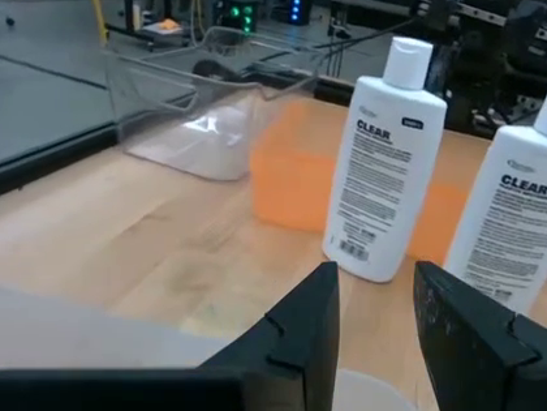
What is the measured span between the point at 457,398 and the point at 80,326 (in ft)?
0.50

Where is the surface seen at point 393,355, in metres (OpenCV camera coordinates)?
(0.080, 0.099, 0.271)

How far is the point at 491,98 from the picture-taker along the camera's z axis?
64.3 centimetres

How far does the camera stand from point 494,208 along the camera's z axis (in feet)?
0.80

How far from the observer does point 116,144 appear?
48.6cm

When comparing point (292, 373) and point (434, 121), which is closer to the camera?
point (292, 373)

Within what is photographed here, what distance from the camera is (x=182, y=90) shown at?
1.304ft

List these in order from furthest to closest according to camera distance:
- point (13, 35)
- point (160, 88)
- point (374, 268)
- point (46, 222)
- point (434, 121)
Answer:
1. point (13, 35)
2. point (160, 88)
3. point (46, 222)
4. point (374, 268)
5. point (434, 121)

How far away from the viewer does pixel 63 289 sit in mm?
303

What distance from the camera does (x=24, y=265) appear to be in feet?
1.05

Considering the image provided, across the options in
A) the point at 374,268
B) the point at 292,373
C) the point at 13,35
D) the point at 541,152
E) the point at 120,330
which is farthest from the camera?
the point at 13,35

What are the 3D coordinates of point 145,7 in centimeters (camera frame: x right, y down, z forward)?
(-125.6, -197.1, 437.3)

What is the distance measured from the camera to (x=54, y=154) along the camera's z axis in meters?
0.43

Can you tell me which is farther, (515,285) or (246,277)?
(246,277)

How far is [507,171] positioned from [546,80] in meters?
0.93

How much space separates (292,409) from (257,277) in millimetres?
276

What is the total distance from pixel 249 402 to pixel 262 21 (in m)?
5.76

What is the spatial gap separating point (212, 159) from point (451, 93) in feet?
1.46

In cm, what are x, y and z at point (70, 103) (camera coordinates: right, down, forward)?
(-126.2, -64.4, 285.2)

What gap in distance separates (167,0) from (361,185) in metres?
4.92

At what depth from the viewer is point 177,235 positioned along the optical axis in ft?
1.19

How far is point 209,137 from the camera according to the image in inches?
16.38

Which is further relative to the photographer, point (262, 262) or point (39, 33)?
point (39, 33)
